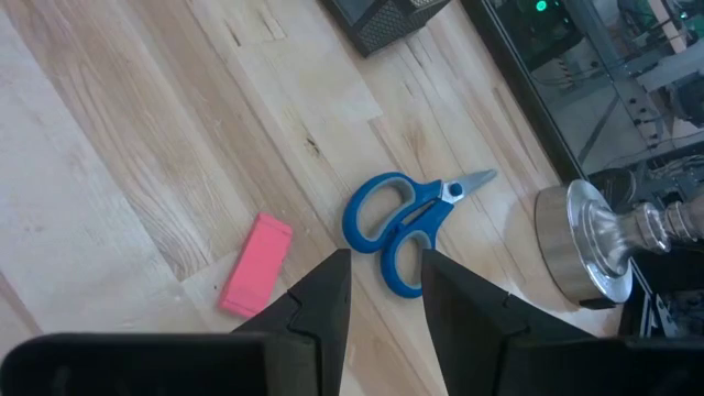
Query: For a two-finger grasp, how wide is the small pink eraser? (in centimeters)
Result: 1.9
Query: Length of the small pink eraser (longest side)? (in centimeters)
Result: 4.8
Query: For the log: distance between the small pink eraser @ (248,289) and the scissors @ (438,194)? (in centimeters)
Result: 15.2
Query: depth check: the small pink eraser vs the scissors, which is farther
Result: scissors
